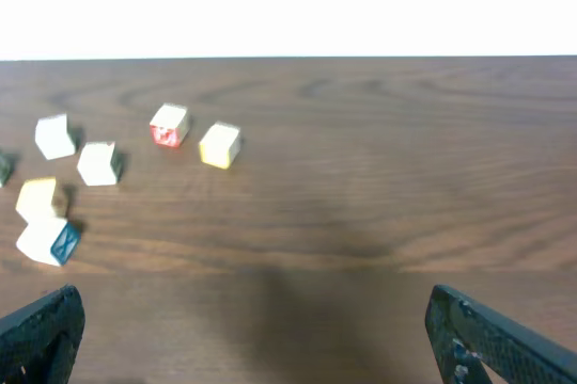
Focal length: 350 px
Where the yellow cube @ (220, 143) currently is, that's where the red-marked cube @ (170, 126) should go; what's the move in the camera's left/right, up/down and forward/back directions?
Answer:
Right by 5.5 centimeters; down by 2.1 centimeters; back by 1.7 centimeters.
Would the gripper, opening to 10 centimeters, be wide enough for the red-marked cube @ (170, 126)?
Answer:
Yes.
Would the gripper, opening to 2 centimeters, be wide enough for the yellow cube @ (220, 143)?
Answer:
No.
